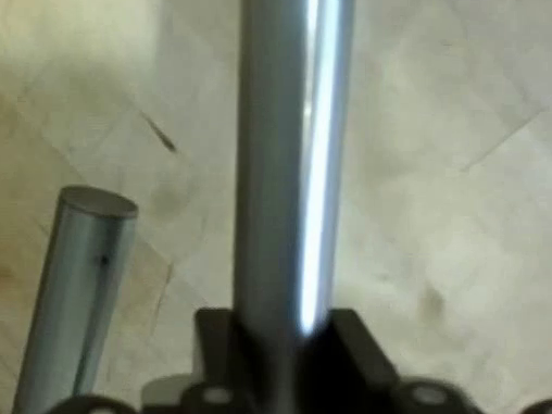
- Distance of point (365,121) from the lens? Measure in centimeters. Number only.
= 20.2
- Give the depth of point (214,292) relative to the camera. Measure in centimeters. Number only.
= 21.2
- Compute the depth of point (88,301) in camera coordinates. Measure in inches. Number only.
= 7.0
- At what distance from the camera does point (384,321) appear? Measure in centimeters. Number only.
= 21.6
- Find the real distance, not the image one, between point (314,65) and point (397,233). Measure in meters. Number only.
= 0.076
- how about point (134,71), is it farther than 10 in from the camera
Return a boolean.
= false
